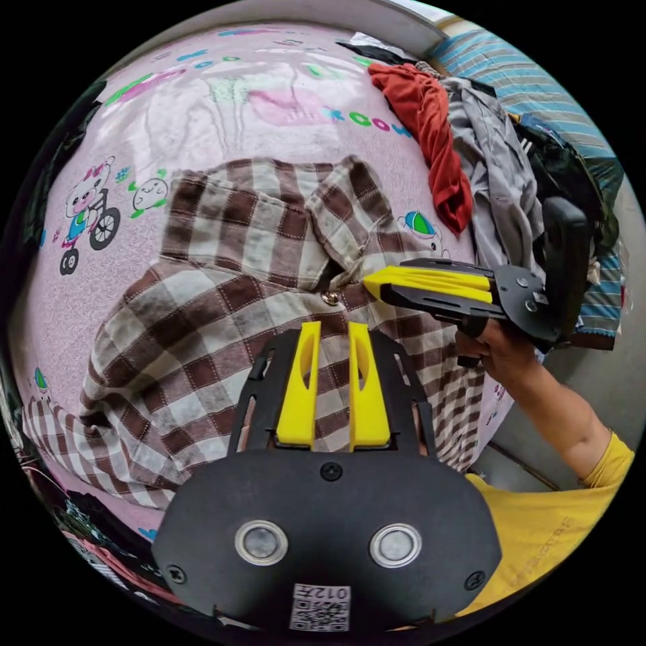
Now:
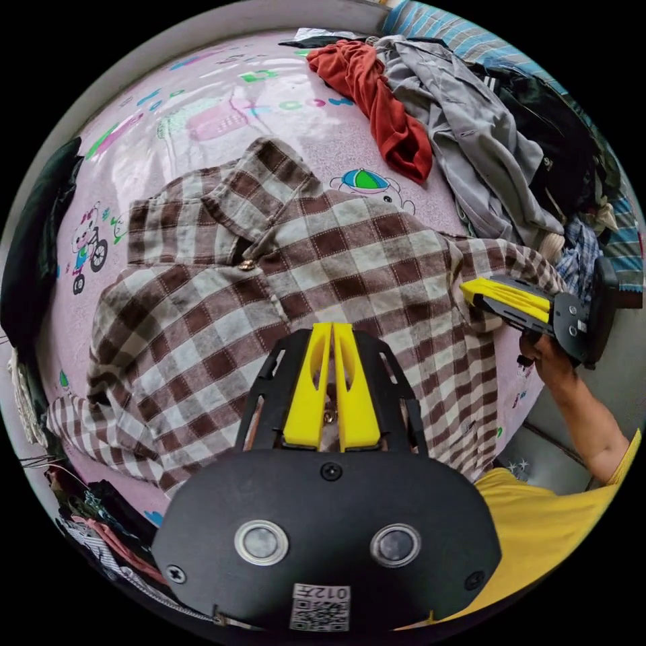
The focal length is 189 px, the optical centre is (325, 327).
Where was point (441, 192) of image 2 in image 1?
[467, 243]
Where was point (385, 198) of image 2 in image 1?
[432, 244]
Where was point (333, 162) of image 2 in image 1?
[398, 199]
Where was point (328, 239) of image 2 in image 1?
hidden
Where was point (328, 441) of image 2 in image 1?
hidden
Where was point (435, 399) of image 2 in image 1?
[440, 418]
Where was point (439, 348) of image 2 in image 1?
[450, 379]
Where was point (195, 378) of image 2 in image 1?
hidden
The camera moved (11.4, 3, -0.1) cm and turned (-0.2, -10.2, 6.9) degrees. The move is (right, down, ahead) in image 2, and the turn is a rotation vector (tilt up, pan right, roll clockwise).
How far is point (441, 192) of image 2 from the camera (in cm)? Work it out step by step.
Same point in image 1: (467, 243)
Lens distortion: too large to triangulate
Estimated depth ~ 25.1 cm
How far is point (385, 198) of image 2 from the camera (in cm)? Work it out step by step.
Same point in image 1: (432, 244)
Lens distortion: too large to triangulate
Estimated depth ~ 23.1 cm
